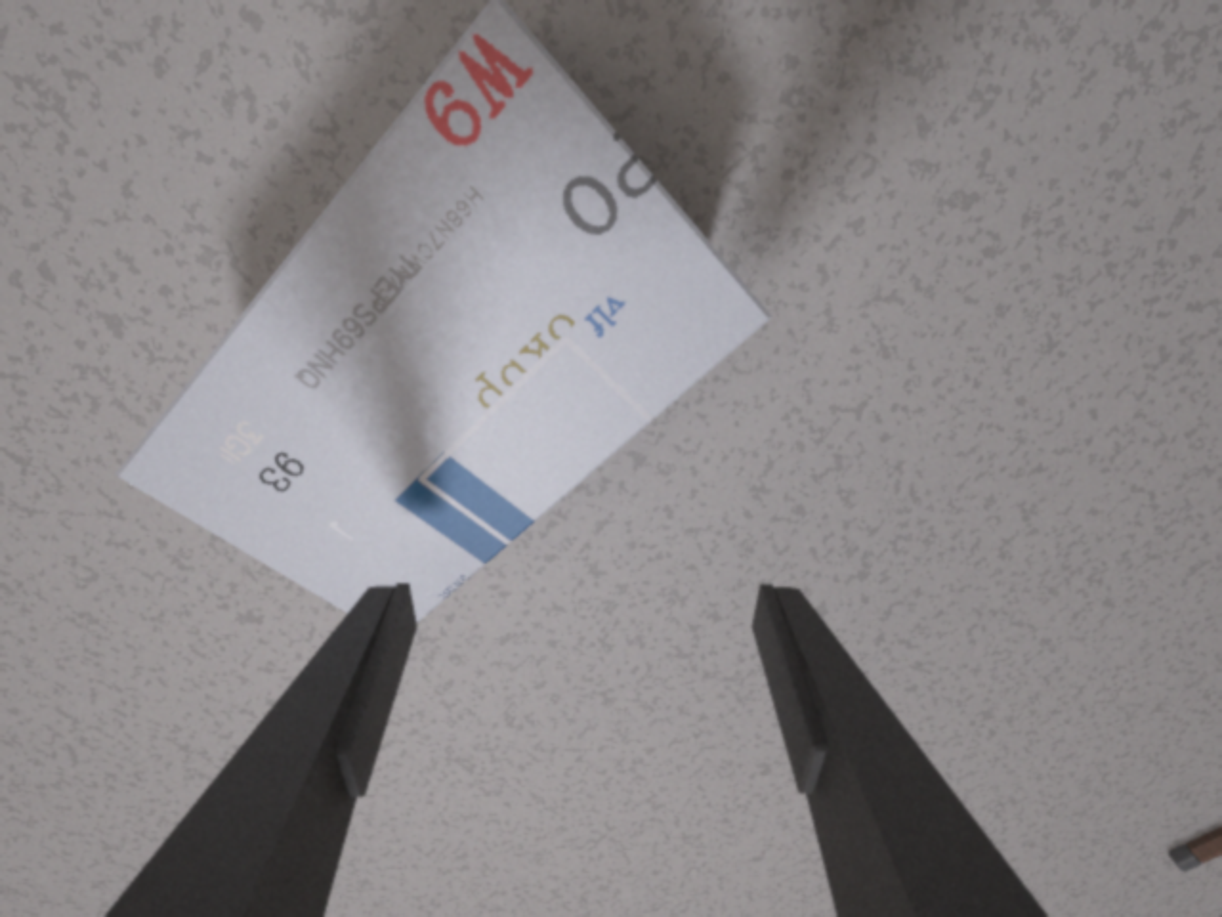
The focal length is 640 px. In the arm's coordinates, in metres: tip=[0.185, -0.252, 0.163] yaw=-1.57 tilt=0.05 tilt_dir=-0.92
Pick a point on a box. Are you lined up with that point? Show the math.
Box: pixel (449, 339)
Where the gripper would land: (577, 411)
Offset right in the image ~ -0.023 m
Offset up in the image ~ 0.041 m
Image right, in the arm's axes = (cos(yaw), sin(yaw)) = (cos(-1.57), sin(-1.57)) = (0.001, -1.000)
Image up, in the arm's axes = (-sin(yaw), cos(yaw)) = (1.000, 0.001)
Move = offset right * image right + offset up * image up = -0.023 * (0.001, -1.000) + 0.041 * (1.000, 0.001) = (0.041, 0.023) m
Target = tip + move = (0.185, -0.252) + (0.041, 0.023) = (0.226, -0.229) m
Length of the move = sqrt(0.041**2 + 0.023**2) = 0.047 m
Lined up (within 0.02 m)? 0.047 >= 0.02, so no
